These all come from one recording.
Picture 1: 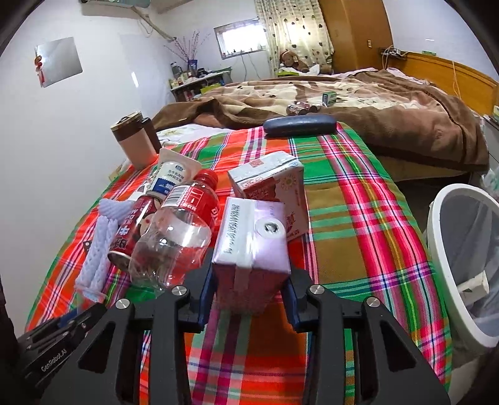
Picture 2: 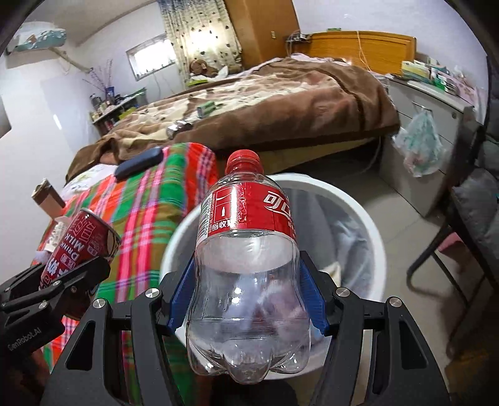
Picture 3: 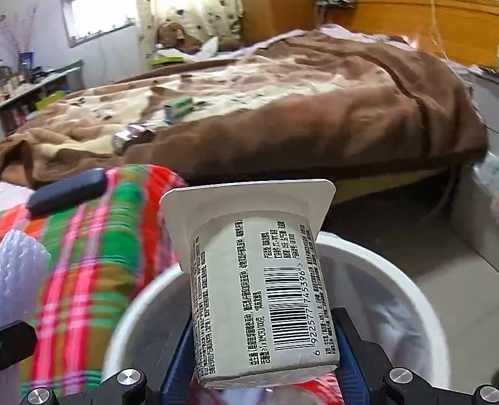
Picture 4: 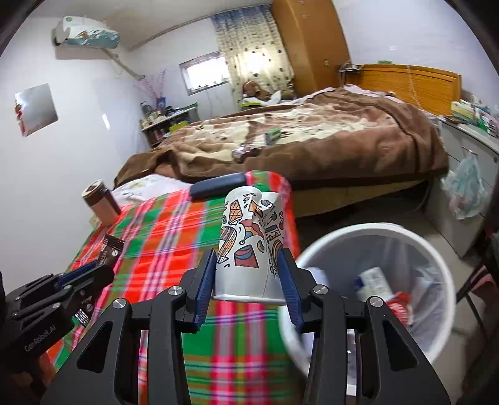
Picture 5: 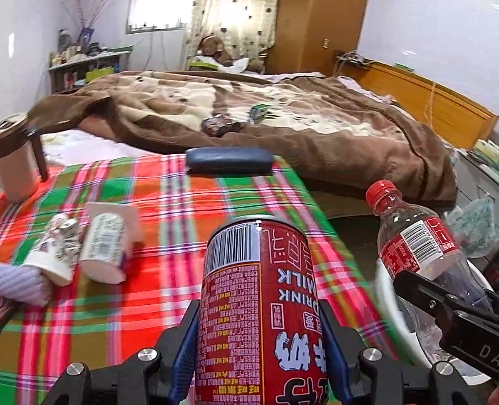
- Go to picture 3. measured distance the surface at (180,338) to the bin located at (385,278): 183 mm.
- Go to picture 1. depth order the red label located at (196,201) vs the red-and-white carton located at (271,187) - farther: The red label.
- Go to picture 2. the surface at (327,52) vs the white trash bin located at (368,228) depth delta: 926 mm.
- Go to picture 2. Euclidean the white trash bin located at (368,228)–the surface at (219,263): 161 mm.
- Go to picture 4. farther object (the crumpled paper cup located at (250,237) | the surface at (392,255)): The surface at (392,255).
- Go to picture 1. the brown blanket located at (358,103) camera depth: 639 mm.
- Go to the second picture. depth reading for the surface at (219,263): 83 mm.
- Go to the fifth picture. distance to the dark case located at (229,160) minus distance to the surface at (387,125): -597 mm.
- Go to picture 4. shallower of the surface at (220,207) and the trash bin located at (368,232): The trash bin located at (368,232).
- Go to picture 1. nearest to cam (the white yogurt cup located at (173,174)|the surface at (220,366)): The surface at (220,366).
